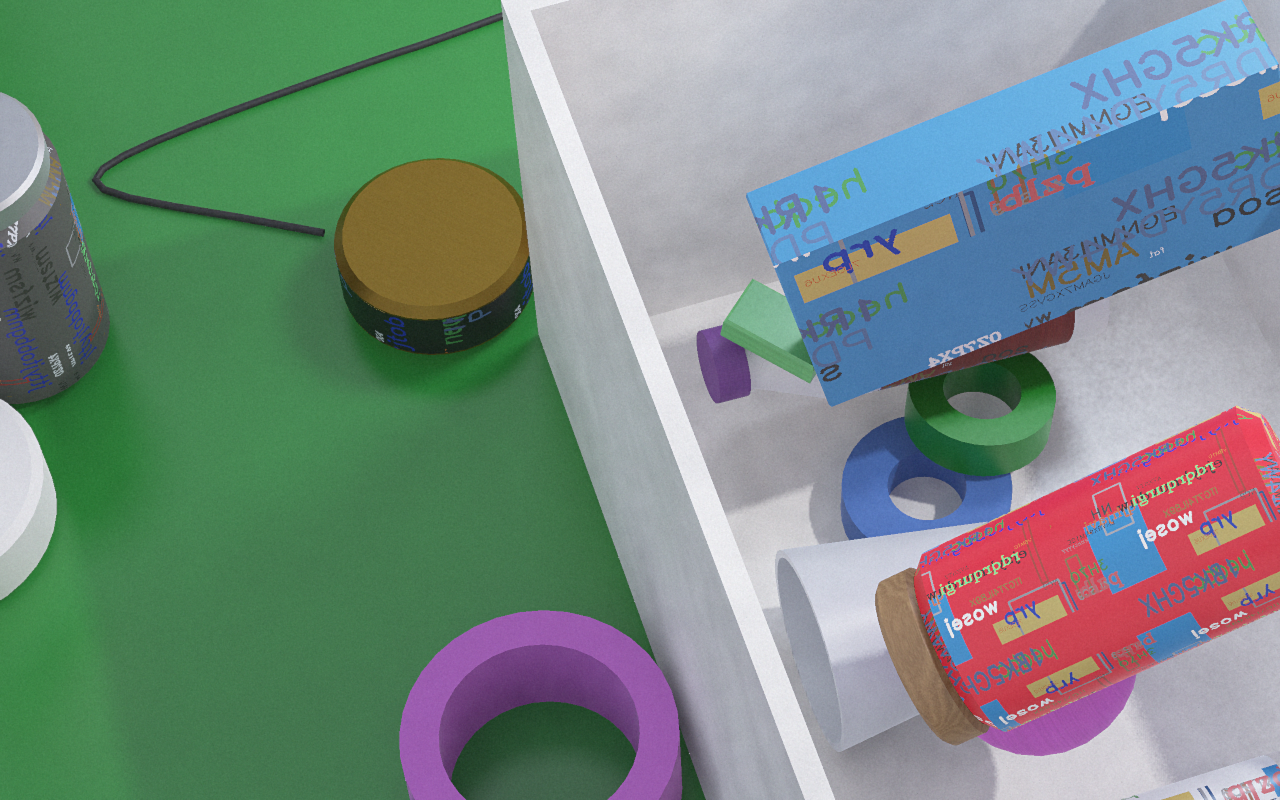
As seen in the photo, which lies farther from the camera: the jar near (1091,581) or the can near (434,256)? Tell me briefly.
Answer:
The can is further away.
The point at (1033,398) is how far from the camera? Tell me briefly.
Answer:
119.7 cm.
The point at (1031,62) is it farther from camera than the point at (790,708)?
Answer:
yes
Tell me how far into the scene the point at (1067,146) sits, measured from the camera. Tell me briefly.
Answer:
104.4 cm, roughly.
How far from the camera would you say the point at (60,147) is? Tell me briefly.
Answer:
It's roughly 133.4 cm from the lens.
